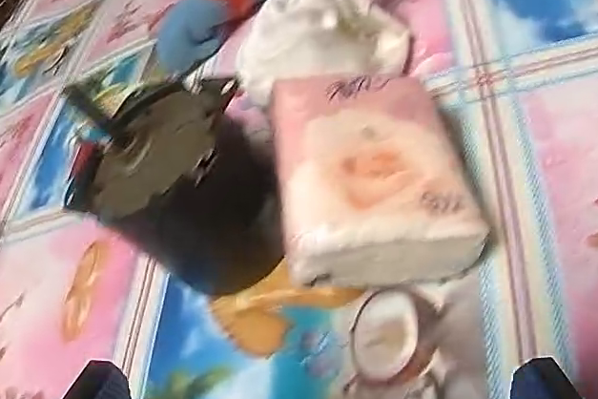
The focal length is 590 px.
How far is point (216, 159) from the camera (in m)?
0.178
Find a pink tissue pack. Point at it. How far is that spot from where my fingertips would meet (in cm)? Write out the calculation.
Where the fingertips would meet: pixel (325, 373), depth: about 12.9 cm
Pink tissue pack: pixel (377, 204), depth: about 16.1 cm
Ahead = object depth - fingertip depth = 16.1 - 12.9 = 3.2 cm
Right of the fingertips: about 1.4 cm
Down from the fingertips: about -3.8 cm
Total distance = sqrt(ahead^2 + right^2 + down^2) = sqrt(3.2^2 + 1.4^2 + (-3.8)^2) = 5.2 cm
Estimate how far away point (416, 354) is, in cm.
16.7
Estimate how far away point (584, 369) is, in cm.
14.0
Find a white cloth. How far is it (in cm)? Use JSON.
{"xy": [319, 28], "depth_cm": 21.8}
